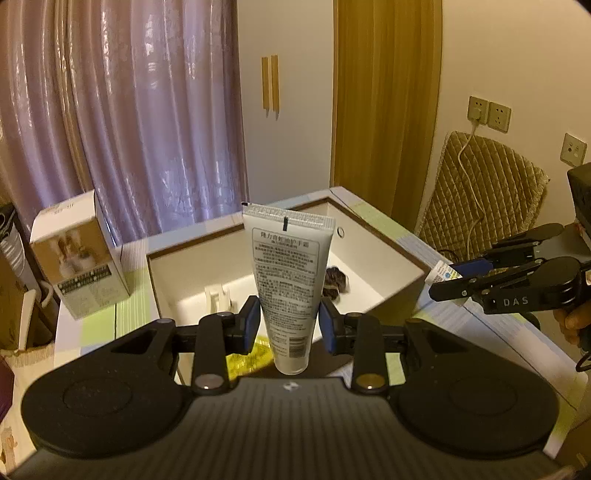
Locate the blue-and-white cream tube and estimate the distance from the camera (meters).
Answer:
(290, 280), 0.116 meters

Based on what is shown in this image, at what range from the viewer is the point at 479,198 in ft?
2.547

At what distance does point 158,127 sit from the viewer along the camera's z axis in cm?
121.6

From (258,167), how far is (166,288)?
0.997m

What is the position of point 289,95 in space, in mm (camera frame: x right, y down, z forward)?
(-4, -488, 871)

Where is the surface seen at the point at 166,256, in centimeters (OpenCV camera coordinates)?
(-19.3, 3.4, 39.6)

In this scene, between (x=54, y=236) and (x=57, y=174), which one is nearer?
(x=54, y=236)

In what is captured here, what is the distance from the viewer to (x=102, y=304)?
0.413m

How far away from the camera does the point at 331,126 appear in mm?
726

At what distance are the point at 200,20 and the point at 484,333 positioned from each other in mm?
1577

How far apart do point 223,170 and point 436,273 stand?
143.4 centimetres

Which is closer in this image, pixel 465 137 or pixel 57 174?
pixel 465 137

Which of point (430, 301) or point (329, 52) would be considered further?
point (329, 52)

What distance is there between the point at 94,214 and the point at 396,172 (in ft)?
3.031

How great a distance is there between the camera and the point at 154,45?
968 mm

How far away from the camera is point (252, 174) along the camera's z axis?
144.3cm

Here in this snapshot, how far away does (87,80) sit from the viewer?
2.857ft

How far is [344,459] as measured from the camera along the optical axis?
1.45 inches
